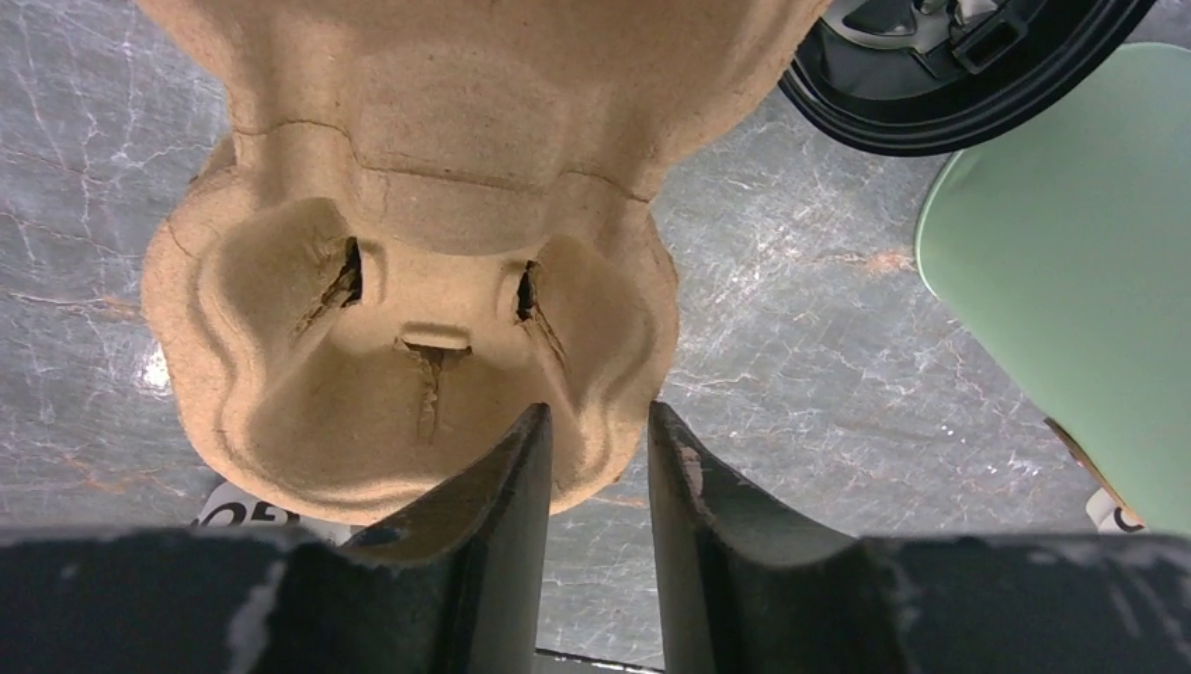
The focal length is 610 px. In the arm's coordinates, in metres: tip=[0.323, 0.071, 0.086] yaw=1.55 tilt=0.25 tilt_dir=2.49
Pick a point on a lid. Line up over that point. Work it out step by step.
Lid: pixel (920, 76)
Spot straight below the gripper: (597, 414)
Error right in the picture ~ 0.096 m
Error up in the picture ~ 0.061 m
Picture right, in the arm's axes = (cos(yaw), sin(yaw)) = (cos(1.55), sin(1.55)) = (0.021, 1.000)
Picture up, in the arm's axes = (-sin(yaw), cos(yaw)) = (-1.000, 0.021)
Move = error right * picture right + error up * picture up = 0.096 * (0.021, 1.000) + 0.061 * (-1.000, 0.021) = (-0.059, 0.097) m
Goal = tip + move = (0.323, 0.071) + (-0.059, 0.097) = (0.264, 0.168) m
Distance to move = sqrt((-0.059)**2 + 0.097**2) = 0.114 m
Lined up before moving (within 0.02 m)? 0.114 >= 0.02, so no
